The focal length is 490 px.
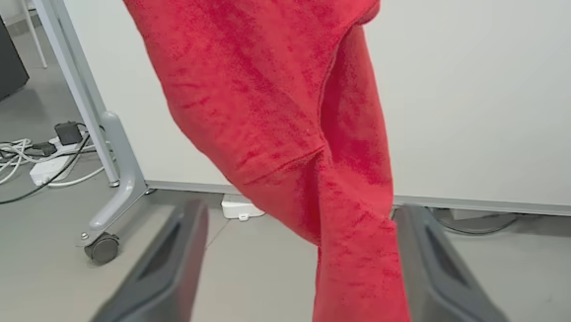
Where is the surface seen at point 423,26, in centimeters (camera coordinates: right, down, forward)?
(19.3, -18.9, 68.0)

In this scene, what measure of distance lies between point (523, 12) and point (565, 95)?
0.134m

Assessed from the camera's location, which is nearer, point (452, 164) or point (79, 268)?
point (452, 164)

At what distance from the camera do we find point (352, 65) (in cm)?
18.5

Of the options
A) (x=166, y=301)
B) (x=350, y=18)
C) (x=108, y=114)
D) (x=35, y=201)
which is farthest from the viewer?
(x=35, y=201)

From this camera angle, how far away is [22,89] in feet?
6.914

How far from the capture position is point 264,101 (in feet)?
0.593

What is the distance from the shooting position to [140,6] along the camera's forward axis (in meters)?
0.166

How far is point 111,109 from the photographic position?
3.224 ft

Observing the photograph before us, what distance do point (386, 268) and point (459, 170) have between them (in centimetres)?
63.5

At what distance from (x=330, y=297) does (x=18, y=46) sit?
2.580 metres

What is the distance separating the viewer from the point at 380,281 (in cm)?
19.8

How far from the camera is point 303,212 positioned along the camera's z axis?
0.645 feet

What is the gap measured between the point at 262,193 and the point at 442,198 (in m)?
0.687

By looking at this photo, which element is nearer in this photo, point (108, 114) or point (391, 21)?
point (391, 21)

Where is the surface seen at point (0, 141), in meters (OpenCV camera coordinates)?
(-0.910, -0.060, 1.566)

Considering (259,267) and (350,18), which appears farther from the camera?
(259,267)

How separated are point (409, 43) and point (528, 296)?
420 millimetres

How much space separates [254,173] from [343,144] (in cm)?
3.7

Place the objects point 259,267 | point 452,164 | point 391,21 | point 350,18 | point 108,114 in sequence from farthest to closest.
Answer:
point 108,114 → point 259,267 → point 452,164 → point 391,21 → point 350,18

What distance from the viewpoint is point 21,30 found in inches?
96.82

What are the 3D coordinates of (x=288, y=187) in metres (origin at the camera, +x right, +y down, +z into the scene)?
(0.001, 0.010, 0.190)

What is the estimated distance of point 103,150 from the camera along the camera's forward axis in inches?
46.86
